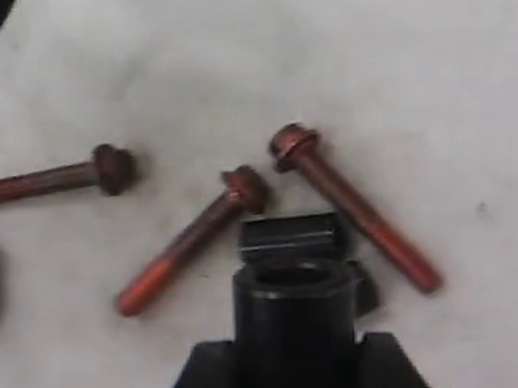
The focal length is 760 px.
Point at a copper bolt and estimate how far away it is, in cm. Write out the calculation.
Pixel: (294, 142)
Edge pixels: (276, 133), (432, 265)
Size in the image = sqrt((432 - 276)^2 + (265 - 133)^2) = 204 px
Physical size: about 6.4 cm
Distance from the camera = focal length * physical size / size in the image = 760 * 6.4 / 204 = 23.8 cm
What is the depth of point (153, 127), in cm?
26.2
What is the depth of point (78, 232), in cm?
26.6
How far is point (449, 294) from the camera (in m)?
0.225
